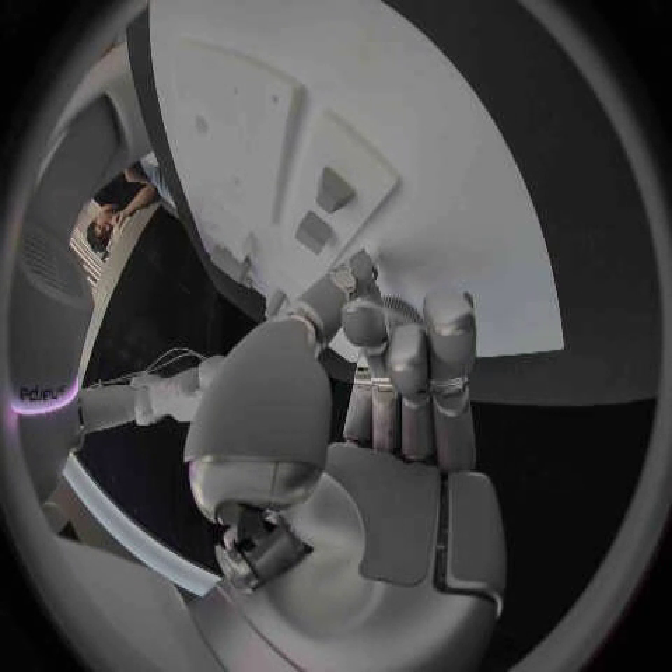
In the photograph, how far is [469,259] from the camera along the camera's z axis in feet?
0.339

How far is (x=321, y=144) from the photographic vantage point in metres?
0.085

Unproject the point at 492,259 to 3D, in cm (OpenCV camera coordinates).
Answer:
(9.8, -3.9, 9.3)

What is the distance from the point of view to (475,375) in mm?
211

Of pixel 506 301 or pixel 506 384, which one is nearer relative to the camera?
pixel 506 301

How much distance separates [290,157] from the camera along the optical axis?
10.7cm

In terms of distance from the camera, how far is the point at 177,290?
1010 millimetres

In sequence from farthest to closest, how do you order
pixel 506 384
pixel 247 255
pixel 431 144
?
pixel 247 255
pixel 506 384
pixel 431 144

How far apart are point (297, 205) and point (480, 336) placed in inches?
7.27

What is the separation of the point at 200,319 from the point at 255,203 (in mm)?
1361

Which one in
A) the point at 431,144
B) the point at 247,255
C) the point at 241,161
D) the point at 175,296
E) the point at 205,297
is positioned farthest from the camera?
the point at 205,297

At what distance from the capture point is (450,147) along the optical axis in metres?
0.063

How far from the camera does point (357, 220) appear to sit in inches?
4.57

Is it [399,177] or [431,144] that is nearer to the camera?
[431,144]

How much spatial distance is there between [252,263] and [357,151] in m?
0.237

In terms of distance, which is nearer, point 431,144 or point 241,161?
point 431,144

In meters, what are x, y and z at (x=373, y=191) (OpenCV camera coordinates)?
(0.020, -0.066, 0.095)

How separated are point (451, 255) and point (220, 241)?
28.5 centimetres

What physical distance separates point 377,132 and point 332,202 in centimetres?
4.0

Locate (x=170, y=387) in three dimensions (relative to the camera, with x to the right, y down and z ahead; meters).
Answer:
(-0.347, 0.084, 0.293)

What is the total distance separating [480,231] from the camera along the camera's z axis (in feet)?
0.281

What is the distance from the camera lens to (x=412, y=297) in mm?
160
